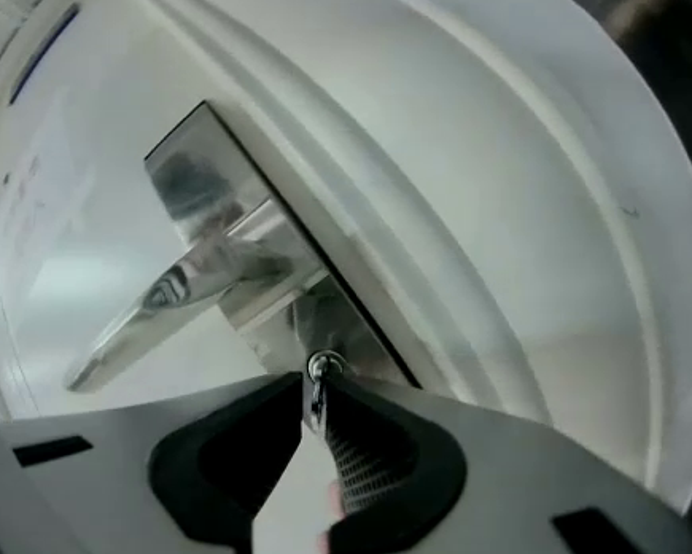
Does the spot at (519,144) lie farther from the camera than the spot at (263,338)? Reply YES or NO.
NO
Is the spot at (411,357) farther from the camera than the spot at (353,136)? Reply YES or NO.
YES
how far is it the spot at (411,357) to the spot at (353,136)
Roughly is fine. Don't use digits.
twelve centimetres
